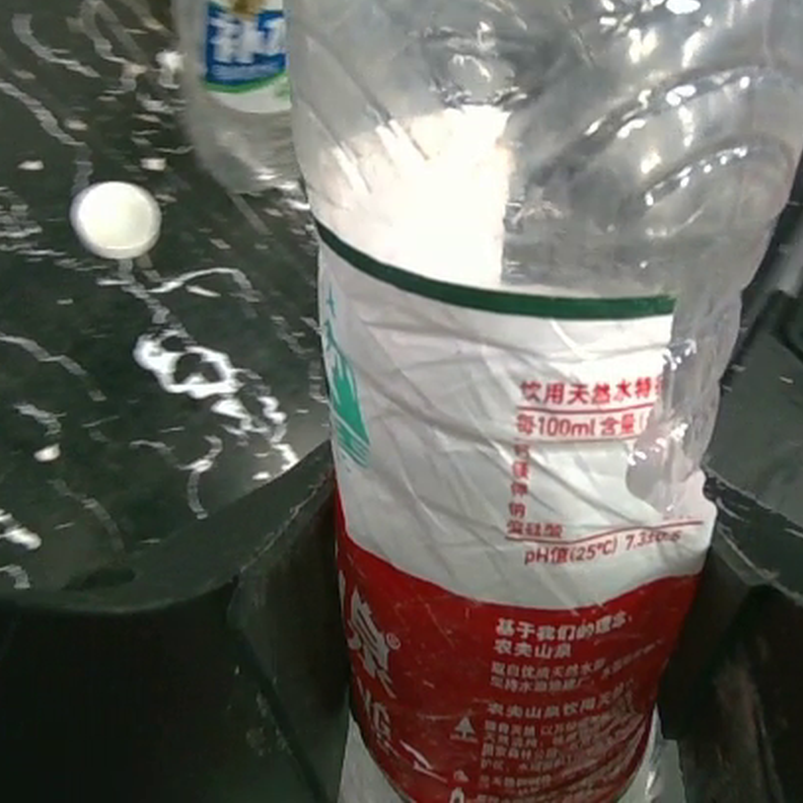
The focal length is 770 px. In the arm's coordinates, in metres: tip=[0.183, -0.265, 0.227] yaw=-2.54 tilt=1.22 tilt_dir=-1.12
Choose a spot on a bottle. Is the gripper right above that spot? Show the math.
Bottle: at (561, 54)
Going straight down, the gripper lands at: (504, 436)
Offset right in the picture ~ -0.029 m (measured parallel to the ground, though from here the point appears right of the landing spot)
Offset up in the picture ~ 0.015 m
Picture right, in the arm's axes = (cos(yaw), sin(yaw)) = (cos(-2.54), sin(-2.54)) = (-0.824, -0.566)
Picture up, in the arm's axes = (-sin(yaw), cos(yaw)) = (0.566, -0.824)
Move = offset right * picture right + offset up * picture up = -0.029 * (-0.824, -0.566) + 0.015 * (0.566, -0.824) = (0.032, 0.004) m
Goal = tip + move = (0.183, -0.265) + (0.032, 0.004) = (0.215, -0.261) m
Distance to move = sqrt(0.032**2 + 0.004**2) = 0.032 m
Lined up (within 0.02 m)? 0.032 >= 0.02, so no
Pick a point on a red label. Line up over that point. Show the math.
Red label: at (486, 703)
Going straight down, the gripper lands at: (504, 436)
Offset right in the picture ~ -0.021 m
Offset up in the picture ~ -0.041 m
Picture right, in the arm's axes = (cos(yaw), sin(yaw)) = (cos(-2.54), sin(-2.54)) = (-0.824, -0.566)
Picture up, in the arm's axes = (-sin(yaw), cos(yaw)) = (0.566, -0.824)
Move = offset right * picture right + offset up * picture up = -0.021 * (-0.824, -0.566) + (-0.041) * (0.566, -0.824) = (-0.006, 0.046) m
Goal = tip + move = (0.183, -0.265) + (-0.006, 0.046) = (0.177, -0.219) m
Distance to move = sqrt((-0.006)**2 + 0.046**2) = 0.046 m
Already lined up (within 0.02 m)? 0.046 >= 0.02, so no
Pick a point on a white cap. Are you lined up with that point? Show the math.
White cap: at (113, 216)
Going straight down, the gripper lands at: (504, 436)
Offset right in the picture ~ -0.104 m
Offset up in the picture ~ 0.127 m
Picture right, in the arm's axes = (cos(yaw), sin(yaw)) = (cos(-2.54), sin(-2.54)) = (-0.824, -0.566)
Picture up, in the arm's axes = (-sin(yaw), cos(yaw)) = (0.566, -0.824)
Move = offset right * picture right + offset up * picture up = -0.104 * (-0.824, -0.566) + 0.127 * (0.566, -0.824) = (0.158, -0.046) m
Goal = tip + move = (0.183, -0.265) + (0.158, -0.046) = (0.341, -0.311) m
Distance to move = sqrt(0.158**2 + (-0.046)**2) = 0.165 m
Lined up (within 0.02 m)? 0.165 >= 0.02, so no
